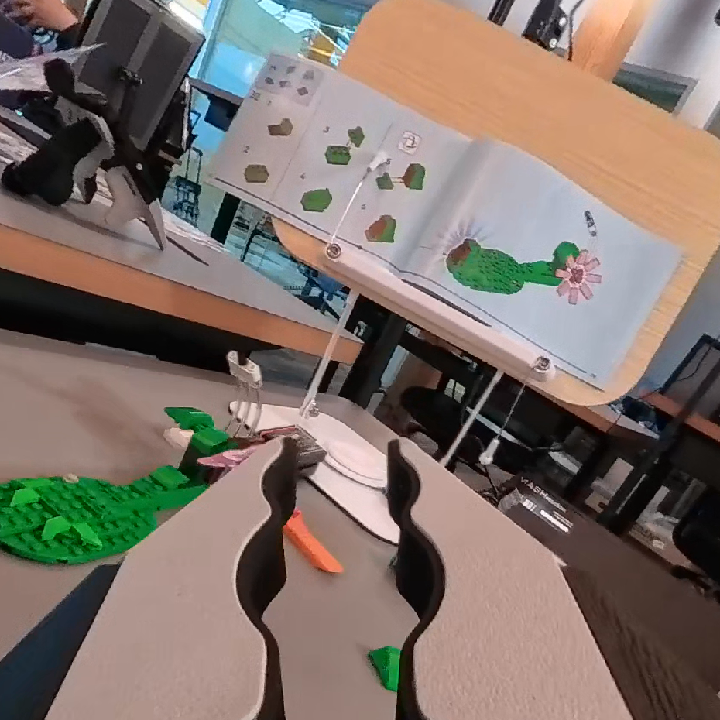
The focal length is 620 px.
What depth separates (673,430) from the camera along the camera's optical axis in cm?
156.2

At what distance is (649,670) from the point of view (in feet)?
0.235

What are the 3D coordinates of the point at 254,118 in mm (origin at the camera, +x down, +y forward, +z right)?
(-190, 585, -91)

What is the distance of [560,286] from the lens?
53.0cm

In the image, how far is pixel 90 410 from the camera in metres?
0.437

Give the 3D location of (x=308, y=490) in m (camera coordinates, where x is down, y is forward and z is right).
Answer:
(0.109, 0.486, -0.042)

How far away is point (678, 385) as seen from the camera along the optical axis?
2.401 metres

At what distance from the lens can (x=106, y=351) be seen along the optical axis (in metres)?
0.565

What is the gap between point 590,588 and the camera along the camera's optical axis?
0.086 metres

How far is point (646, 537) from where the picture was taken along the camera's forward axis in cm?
363.4

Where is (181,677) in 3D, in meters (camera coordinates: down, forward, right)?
(0.039, 0.069, -0.022)

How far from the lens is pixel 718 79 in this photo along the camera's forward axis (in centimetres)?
387.8
